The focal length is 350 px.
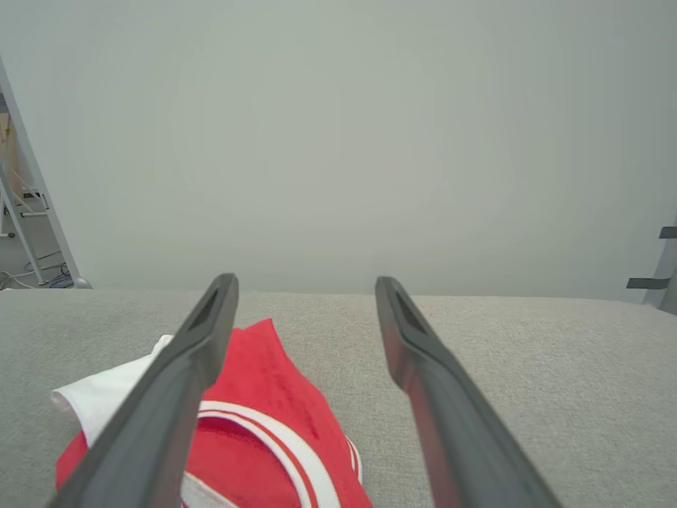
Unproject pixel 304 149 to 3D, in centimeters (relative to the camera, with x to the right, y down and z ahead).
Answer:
(-5.9, -17.8, 58.4)

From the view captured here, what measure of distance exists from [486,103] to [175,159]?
0.53 m

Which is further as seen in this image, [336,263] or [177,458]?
[336,263]

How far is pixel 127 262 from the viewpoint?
73.2 cm

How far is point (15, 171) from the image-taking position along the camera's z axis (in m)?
2.15

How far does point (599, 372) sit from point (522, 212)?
0.33 metres

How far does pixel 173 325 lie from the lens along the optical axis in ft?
1.24

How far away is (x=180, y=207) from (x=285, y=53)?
0.35 metres

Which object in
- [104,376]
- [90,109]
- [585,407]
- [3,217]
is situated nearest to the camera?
[104,376]

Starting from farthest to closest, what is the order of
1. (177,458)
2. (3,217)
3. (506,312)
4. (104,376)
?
(3,217) → (506,312) → (104,376) → (177,458)

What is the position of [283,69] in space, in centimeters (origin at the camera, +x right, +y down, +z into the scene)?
(-8.7, -29.1, 53.4)

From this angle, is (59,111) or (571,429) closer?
(571,429)

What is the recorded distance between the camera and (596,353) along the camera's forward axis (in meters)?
0.35

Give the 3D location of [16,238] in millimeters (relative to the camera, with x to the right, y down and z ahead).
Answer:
(-1955, -97, 1840)

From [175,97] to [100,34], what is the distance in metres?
0.16

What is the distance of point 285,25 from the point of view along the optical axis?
50.6cm

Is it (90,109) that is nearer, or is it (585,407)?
(585,407)

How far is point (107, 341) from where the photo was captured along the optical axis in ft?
1.16

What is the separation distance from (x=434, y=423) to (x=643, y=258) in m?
0.72

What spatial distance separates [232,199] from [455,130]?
1.301 feet

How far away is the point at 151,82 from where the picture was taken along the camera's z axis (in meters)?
0.56

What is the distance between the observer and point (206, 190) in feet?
2.08

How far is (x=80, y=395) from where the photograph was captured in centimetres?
22.8
